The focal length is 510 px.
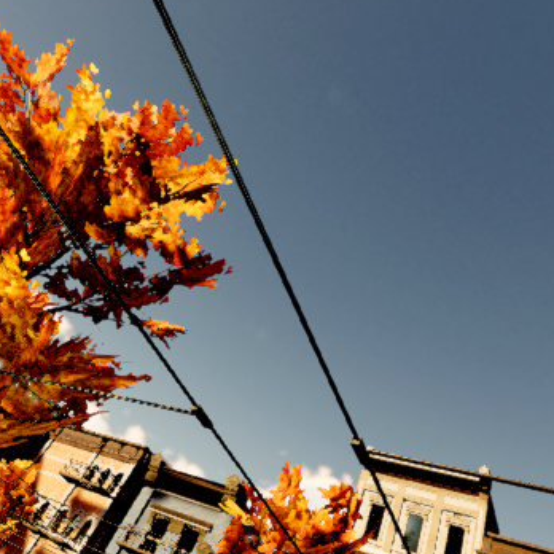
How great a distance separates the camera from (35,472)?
81.0 feet

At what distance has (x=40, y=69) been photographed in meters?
8.06

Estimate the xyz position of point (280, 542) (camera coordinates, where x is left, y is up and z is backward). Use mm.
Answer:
(-172, -8548, -17541)

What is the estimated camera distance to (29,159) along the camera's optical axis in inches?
312

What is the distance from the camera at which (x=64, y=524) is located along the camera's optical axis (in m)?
25.8

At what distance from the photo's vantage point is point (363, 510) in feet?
73.9

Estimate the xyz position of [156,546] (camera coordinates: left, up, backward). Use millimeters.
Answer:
(5056, -11306, -22994)

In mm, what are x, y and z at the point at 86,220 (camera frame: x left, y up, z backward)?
(2494, 781, -6753)

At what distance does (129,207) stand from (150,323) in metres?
2.73

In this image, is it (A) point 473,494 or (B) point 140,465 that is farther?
(B) point 140,465

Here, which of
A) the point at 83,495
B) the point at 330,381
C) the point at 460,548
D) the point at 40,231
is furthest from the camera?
the point at 83,495

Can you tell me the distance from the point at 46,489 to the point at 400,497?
19512 millimetres

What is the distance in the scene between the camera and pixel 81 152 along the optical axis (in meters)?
6.71

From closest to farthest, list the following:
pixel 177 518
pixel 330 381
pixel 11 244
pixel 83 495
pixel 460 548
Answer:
pixel 330 381 < pixel 11 244 < pixel 460 548 < pixel 177 518 < pixel 83 495

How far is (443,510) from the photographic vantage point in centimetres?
2130

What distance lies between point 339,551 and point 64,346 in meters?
15.4

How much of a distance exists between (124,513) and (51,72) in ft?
85.1

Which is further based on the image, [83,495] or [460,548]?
[83,495]

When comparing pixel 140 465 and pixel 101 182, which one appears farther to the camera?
pixel 140 465

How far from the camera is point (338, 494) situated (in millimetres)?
18456

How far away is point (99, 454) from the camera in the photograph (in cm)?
3021

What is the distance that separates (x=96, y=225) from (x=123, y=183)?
78cm

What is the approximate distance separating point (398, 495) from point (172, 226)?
1802 centimetres
